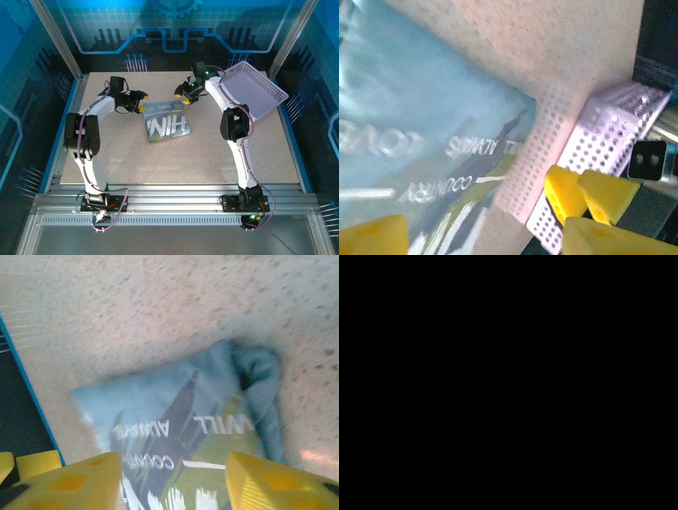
Where along the depth axis is the spot at pixel 377,84, counting from the camera in cm?
11.4cm
how far away is the t-shirt seen at 391,132 from the perforated basket seen at 601,124
Use cm.
39.5cm
please estimate depth for the perforated basket seen at 601,124
Use cm.
47.2cm
Estimate the camera's range to the t-shirt seen at 391,132. Use cm.
13.0cm
Need depth of the spot at pixel 479,56 from the camera. Use cm.
20.9cm
In the actual world, the spot at pixel 479,56 is how far from the spot at pixel 518,222 in cm?
42.3cm
Camera distance of the spot at pixel 429,168 in cm?
16.5cm
